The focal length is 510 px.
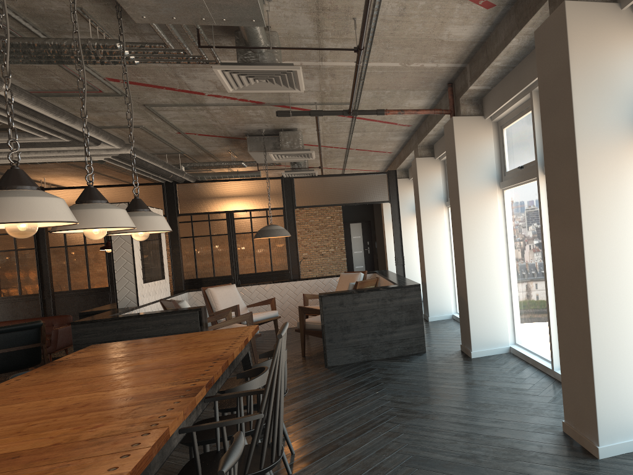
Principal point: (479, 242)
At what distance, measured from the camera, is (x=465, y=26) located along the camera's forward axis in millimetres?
4283

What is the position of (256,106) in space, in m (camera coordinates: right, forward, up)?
(-2.67, 6.15, 1.62)

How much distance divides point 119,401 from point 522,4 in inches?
136

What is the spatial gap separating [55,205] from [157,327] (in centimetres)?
389

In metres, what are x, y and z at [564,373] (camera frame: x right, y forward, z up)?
(0.56, 3.39, -0.86)

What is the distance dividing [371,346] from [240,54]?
340cm

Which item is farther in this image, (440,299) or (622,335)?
(440,299)

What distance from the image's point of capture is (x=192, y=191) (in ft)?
30.3

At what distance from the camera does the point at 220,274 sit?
1030 centimetres

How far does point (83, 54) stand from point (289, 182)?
6.08 metres

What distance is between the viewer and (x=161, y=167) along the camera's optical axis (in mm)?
7430

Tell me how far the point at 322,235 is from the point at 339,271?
43.7 inches

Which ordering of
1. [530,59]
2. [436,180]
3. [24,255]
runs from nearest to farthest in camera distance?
[530,59]
[436,180]
[24,255]

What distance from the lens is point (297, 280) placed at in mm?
9001

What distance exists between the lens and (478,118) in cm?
573

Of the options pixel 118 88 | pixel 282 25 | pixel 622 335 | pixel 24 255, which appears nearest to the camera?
pixel 622 335

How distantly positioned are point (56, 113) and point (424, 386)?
405cm

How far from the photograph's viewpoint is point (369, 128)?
7876 millimetres

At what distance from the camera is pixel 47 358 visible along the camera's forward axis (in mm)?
6037

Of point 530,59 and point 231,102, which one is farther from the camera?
point 231,102

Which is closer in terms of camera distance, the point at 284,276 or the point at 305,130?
the point at 305,130

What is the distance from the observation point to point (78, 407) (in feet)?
7.09

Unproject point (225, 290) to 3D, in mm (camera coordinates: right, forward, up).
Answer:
(-3910, 7932, -745)
